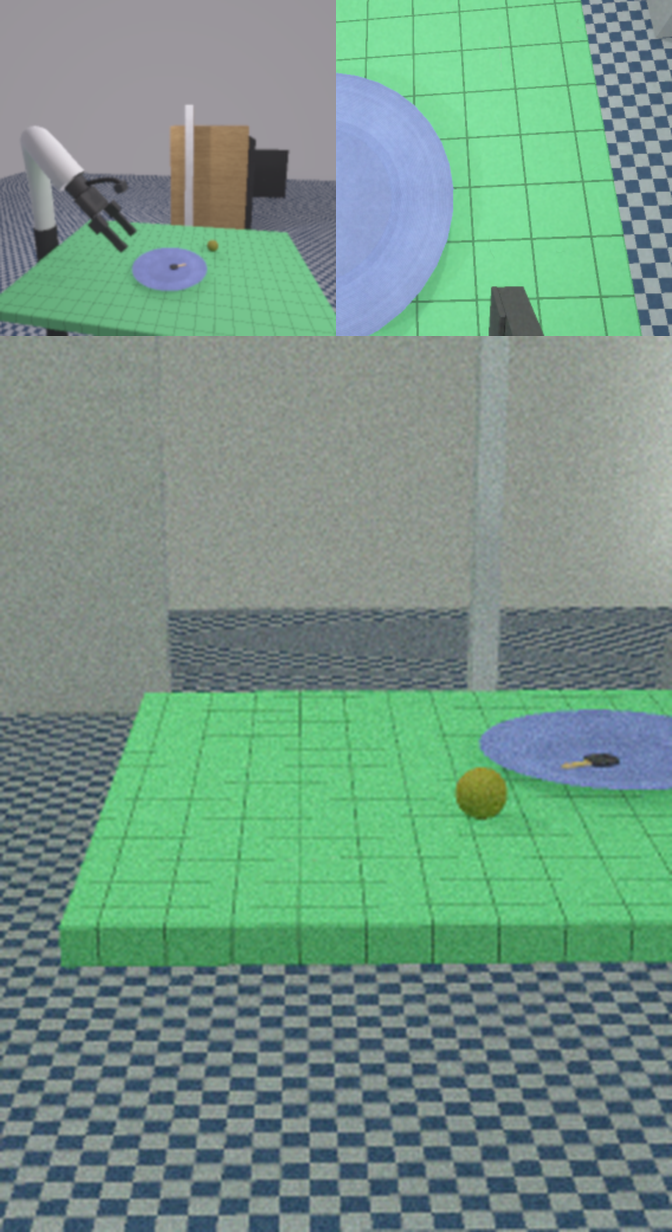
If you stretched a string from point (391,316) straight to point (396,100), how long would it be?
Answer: 17.0 centimetres
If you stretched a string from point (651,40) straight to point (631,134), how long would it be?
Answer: 35.7 centimetres
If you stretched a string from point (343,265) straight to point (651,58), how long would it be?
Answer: 133.8 centimetres
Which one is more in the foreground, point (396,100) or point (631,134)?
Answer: Point (396,100) is closest.
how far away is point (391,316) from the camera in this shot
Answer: Estimated at 23.7 centimetres.
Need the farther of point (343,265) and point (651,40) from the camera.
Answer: Point (651,40), by depth.
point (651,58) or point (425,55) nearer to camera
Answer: Point (425,55), I think.
